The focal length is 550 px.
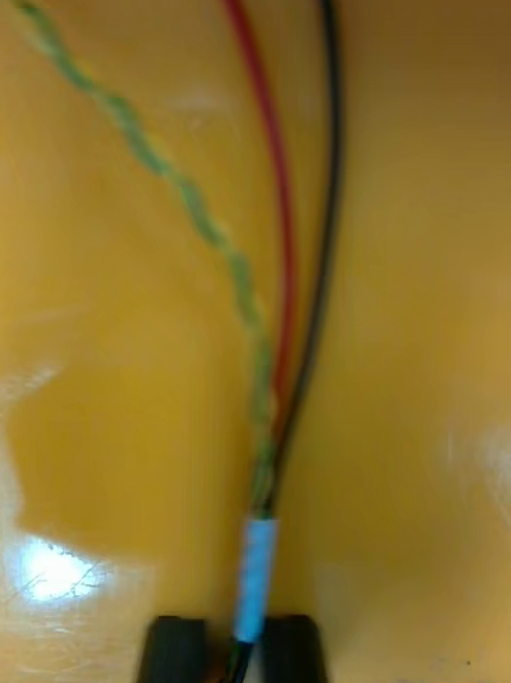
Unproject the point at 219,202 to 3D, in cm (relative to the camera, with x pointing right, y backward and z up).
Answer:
(-0.5, -7.2, 1.8)

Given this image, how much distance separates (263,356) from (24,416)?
1.45 inches

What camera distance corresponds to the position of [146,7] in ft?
0.215

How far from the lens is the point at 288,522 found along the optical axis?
0.087 meters

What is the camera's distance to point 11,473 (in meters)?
0.083

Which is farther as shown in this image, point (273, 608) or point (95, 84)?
point (273, 608)

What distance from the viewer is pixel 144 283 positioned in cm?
7.5

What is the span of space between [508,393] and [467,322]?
1.3 cm

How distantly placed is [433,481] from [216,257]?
0.048 m

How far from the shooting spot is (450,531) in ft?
0.289

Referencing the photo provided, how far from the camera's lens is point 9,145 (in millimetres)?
70

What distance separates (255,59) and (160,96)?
0.040ft

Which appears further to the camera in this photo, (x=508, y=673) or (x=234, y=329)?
(x=508, y=673)

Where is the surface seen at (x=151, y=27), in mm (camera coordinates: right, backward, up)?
(-12, -66, 37)

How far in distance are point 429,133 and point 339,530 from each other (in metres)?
0.059

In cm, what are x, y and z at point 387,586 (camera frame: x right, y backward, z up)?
(2.2, -9.1, -4.1)

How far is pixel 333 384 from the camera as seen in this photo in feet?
0.262

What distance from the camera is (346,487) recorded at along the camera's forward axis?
0.279 ft

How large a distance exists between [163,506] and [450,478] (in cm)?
4.5

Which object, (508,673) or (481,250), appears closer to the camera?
(481,250)

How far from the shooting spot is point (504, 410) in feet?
0.269
